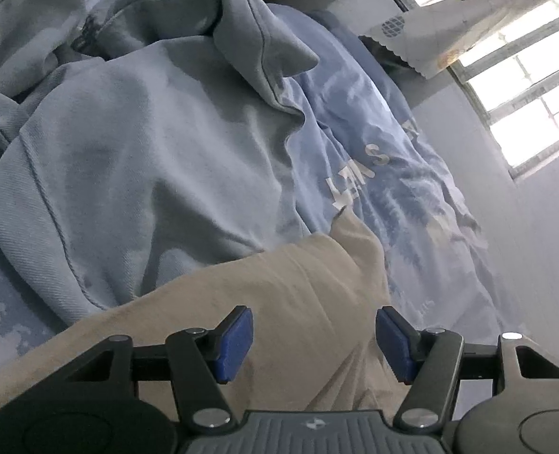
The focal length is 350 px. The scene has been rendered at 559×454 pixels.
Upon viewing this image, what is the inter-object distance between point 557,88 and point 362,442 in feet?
5.251

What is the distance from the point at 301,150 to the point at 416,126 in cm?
62.5

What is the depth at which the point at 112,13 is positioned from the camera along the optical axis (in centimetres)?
19.3

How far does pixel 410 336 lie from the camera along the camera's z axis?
0.343ft

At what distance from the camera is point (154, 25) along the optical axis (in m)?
0.218

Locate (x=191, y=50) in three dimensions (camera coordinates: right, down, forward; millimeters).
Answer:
(-69, -132, 238)

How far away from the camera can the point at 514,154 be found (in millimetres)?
1134

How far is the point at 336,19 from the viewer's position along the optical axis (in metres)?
1.037

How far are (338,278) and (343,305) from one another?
26 millimetres

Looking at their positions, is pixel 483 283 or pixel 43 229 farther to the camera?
pixel 483 283

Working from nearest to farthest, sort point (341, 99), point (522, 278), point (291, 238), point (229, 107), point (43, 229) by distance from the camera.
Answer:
point (43, 229), point (229, 107), point (291, 238), point (341, 99), point (522, 278)

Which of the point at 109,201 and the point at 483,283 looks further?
the point at 483,283

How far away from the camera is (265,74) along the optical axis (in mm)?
266

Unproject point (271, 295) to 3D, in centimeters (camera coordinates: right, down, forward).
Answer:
(-0.5, 4.0, 20.7)

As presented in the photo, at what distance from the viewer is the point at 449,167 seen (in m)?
1.132

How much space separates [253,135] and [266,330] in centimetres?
15.5

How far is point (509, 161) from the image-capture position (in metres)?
1.135
